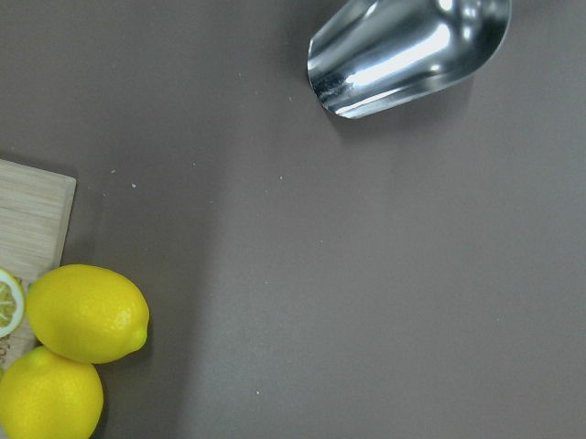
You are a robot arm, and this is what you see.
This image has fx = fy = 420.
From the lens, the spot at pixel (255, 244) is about 35.0 cm away.
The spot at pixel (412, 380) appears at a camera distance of 36.2 cm.
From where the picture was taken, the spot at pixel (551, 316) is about 36.3 cm away.
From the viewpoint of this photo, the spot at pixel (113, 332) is 29.3 cm away.
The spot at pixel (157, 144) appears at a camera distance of 34.2 cm.
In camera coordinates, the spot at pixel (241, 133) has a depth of 34.4 cm.
